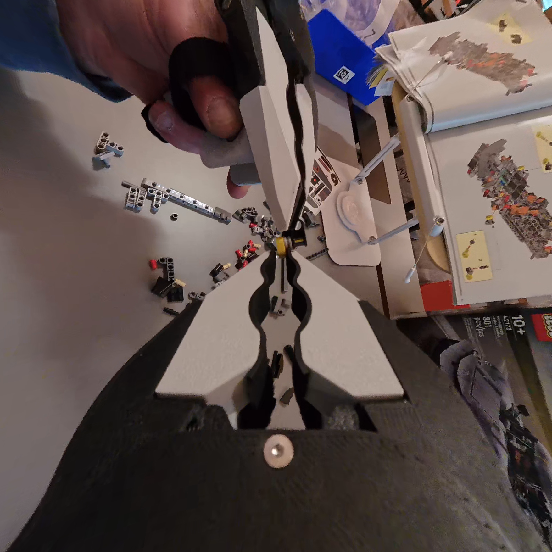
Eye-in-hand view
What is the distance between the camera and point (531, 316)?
36.7 centimetres
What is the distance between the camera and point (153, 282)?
28.3 centimetres
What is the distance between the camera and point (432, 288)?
205.3 centimetres
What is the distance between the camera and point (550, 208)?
31.9 centimetres
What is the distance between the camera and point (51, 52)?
16.5 centimetres
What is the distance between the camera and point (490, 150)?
33.7 centimetres
